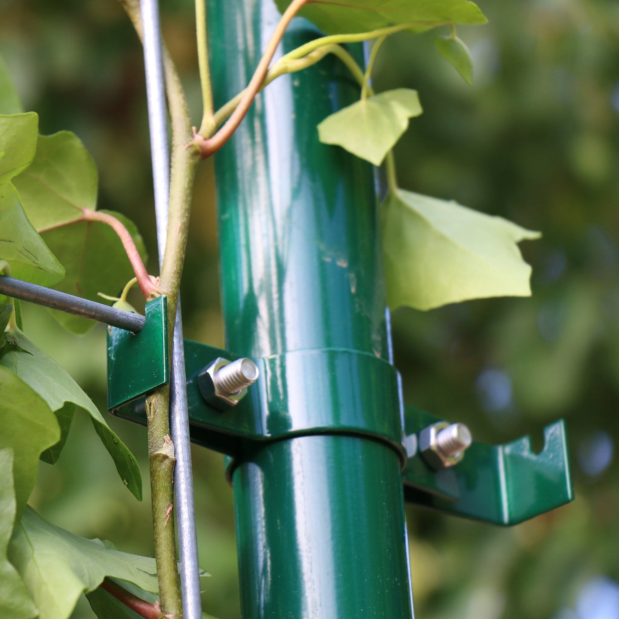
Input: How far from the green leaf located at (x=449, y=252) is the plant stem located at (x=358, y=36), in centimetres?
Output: 7.9
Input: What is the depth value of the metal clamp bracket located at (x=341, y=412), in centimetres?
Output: 36.4
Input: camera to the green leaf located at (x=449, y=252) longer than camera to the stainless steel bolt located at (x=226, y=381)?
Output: yes
